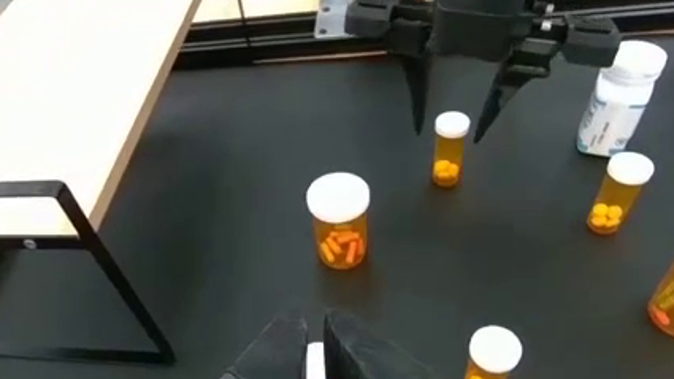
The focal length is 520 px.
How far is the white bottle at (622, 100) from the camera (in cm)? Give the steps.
Actual size: about 4.1 cm
Edges: (593, 87), (643, 110)
Size in the image = sqrt((643 - 593)^2 + (110 - 87)^2) = 55 px
Distance = focal length * actual size / size in the image = 520 * 4.1 / 55 = 38.8 cm
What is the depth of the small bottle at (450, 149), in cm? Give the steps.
Actual size: about 6.7 cm
Edges: (447, 188), (453, 112)
Size in the image = sqrt((453 - 447)^2 + (188 - 112)^2) = 76 px
Distance = focal length * actual size / size in the image = 520 * 6.7 / 76 = 45.8 cm
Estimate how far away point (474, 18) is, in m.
0.298
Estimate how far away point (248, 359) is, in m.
0.081
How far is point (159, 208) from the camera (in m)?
0.496
